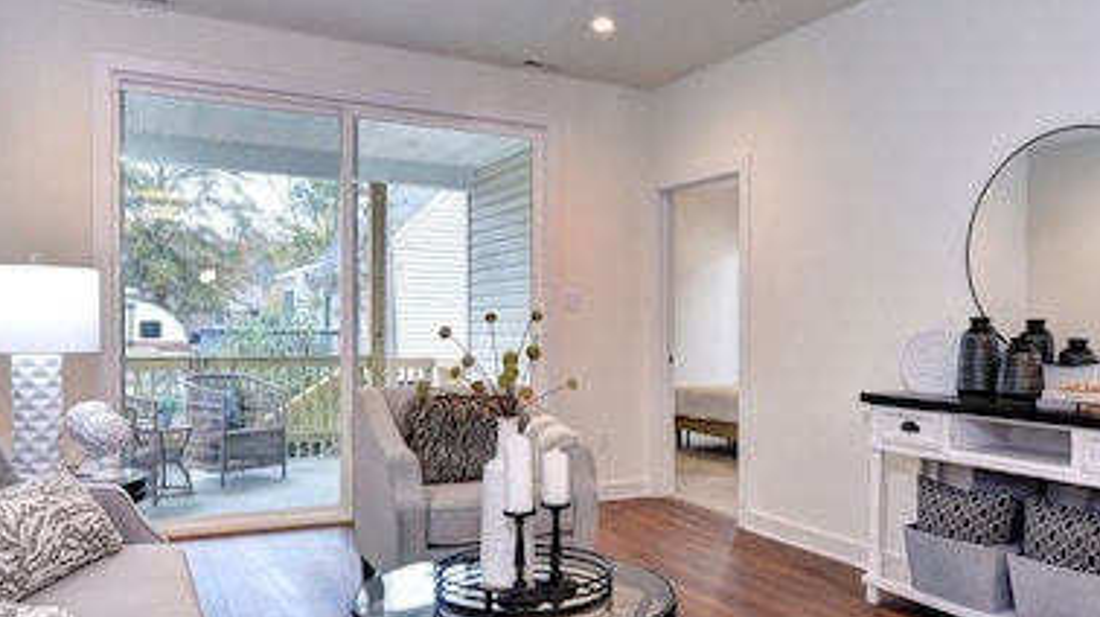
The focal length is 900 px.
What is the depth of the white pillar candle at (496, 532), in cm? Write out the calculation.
Opposite edges: (496, 459), (496, 590)
True size ~ 32.8 cm
Size in the image = 590 - 459 = 131 px
Distance from the camera = focal length * true size / size in the image = 900 * 32.8 / 131 = 225.3 cm
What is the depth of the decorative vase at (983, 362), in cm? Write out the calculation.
Opposite edges: (986, 315), (971, 398)
True size ~ 31.9 cm
Size in the image = sqrt((986 - 971)**2 + (398 - 315)**2) = 84 px
Distance from the camera = focal length * true size / size in the image = 900 * 31.9 / 84 = 341.8 cm
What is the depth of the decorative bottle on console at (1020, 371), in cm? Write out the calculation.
Opposite edges: (1020, 338), (1020, 402)
True size ~ 23.6 cm
Size in the image = 402 - 338 = 64 px
Distance from the camera = focal length * true size / size in the image = 900 * 23.6 / 64 = 331.9 cm
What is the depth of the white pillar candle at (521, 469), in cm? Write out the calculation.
Opposite edges: (518, 433), (519, 515)
True size ~ 19.9 cm
Size in the image = sqrt((519 - 518)**2 + (515 - 433)**2) = 82 px
Distance from the camera = focal length * true size / size in the image = 900 * 19.9 / 82 = 218.4 cm
